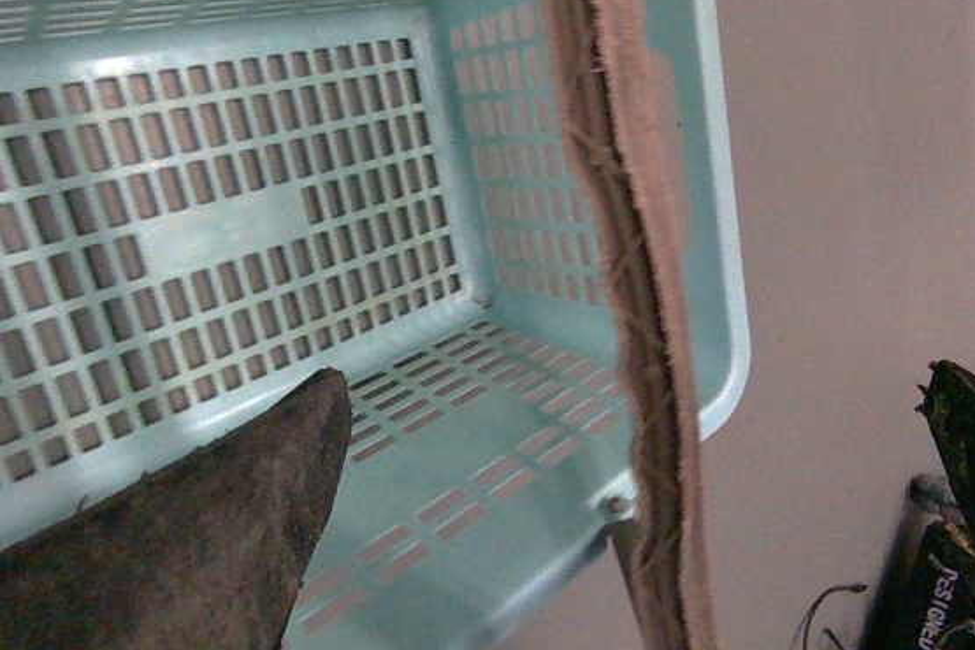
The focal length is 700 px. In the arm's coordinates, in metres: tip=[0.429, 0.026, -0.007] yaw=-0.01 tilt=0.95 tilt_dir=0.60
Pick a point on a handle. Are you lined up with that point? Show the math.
Handle: pixel (615, 211)
Going straight down, the gripper lands at: (29, 253)
Offset right in the picture ≈ 0.019 m
Offset up in the picture ≈ 0.025 m
Picture right, in the arm's axes = (cos(yaw), sin(yaw)) = (cos(-0.01), sin(-0.01)) = (1.000, -0.010)
Picture up, in the arm's axes = (-sin(yaw), cos(yaw)) = (0.010, 1.000)
Move = offset right × picture right + offset up × picture up = 0.019 × (1.000, -0.010) + 0.025 × (0.010, 1.000) = (0.019, 0.025) m
Goal = tip + move = (0.429, 0.026) + (0.019, 0.025) = (0.448, 0.051) m
Distance to move = √(0.019² + 0.025²) = 0.031 m
Lined up (within 0.02 m)? 0.031 ≥ 0.02, so no
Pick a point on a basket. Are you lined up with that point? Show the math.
Basket: pixel (231, 229)
Going straight down, the gripper lands at: (29, 253)
Offset right in the picture ≈ 0.086 m
Offset up in the picture ≈ 0.011 m
Picture right, in the arm's axes = (cos(yaw), sin(yaw)) = (cos(-0.01), sin(-0.01)) = (1.000, -0.010)
Picture up, in the arm's axes = (-sin(yaw), cos(yaw)) = (0.010, 1.000)
Move = offset right × picture right + offset up × picture up = 0.086 × (1.000, -0.010) + 0.011 × (0.010, 1.000) = (0.086, 0.010) m
Goal = tip + move = (0.429, 0.026) + (0.086, 0.010) = (0.515, 0.036) m
Distance to move = √(0.086² + 0.010²) = 0.087 m
Lined up (within 0.02 m)? 0.087 ≥ 0.02, so no
